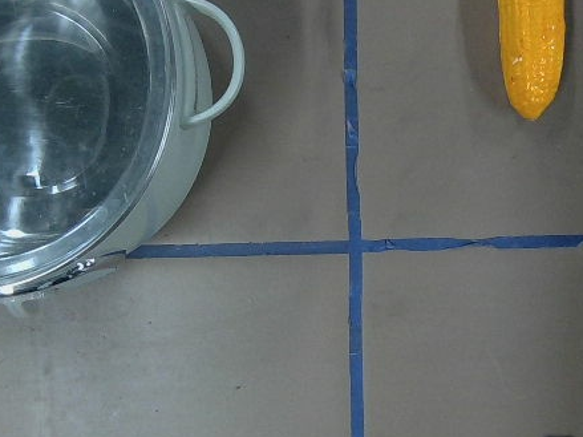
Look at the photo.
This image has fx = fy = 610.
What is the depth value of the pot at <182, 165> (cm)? ~38.2 centimeters.
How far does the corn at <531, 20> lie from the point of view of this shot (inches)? ~16.7 inches.
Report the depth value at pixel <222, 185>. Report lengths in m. ~0.472 meters.
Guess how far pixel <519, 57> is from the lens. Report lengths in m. ~0.430 meters.
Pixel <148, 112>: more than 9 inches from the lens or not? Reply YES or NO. YES.
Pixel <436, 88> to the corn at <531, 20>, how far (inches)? ~3.2 inches.
